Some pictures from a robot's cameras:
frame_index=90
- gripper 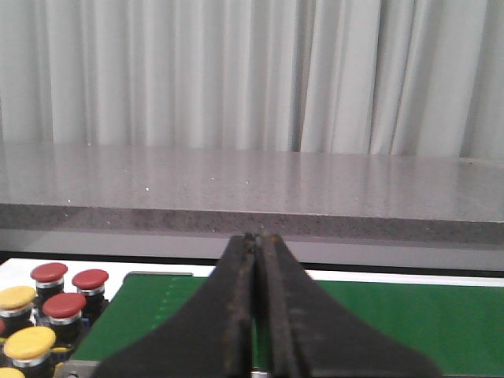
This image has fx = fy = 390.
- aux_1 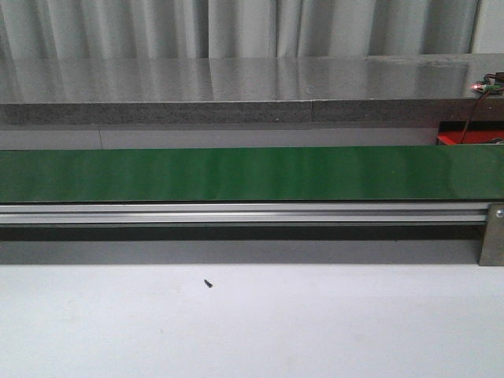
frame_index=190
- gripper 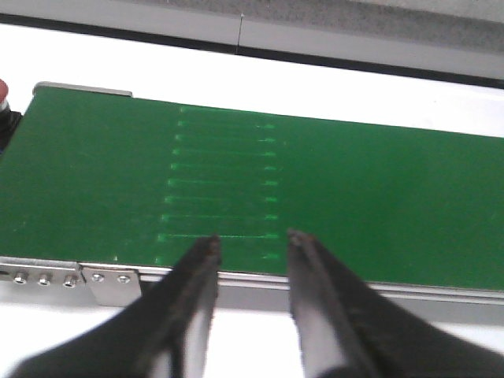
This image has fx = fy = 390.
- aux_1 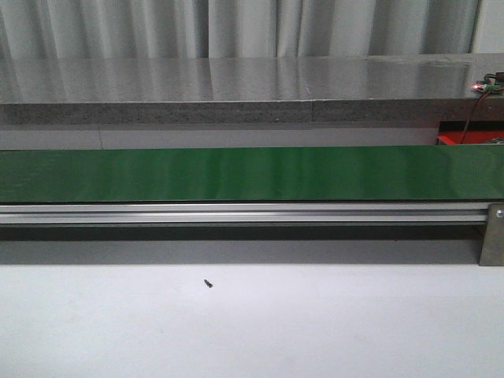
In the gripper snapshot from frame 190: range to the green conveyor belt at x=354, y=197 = 29.5 centimetres
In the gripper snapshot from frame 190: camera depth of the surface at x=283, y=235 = 26.6 centimetres
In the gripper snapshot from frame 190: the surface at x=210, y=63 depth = 46.9 centimetres
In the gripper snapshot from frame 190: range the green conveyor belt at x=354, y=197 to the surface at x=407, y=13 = 25.7 centimetres
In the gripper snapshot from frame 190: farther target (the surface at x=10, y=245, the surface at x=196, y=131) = The surface at x=196, y=131
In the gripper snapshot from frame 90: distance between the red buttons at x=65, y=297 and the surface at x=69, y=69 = 97.9 centimetres
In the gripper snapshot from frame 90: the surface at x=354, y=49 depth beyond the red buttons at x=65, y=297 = 77.1 centimetres
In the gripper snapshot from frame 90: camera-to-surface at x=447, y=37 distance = 117.0 centimetres
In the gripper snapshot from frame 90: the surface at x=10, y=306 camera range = 37.9 centimetres
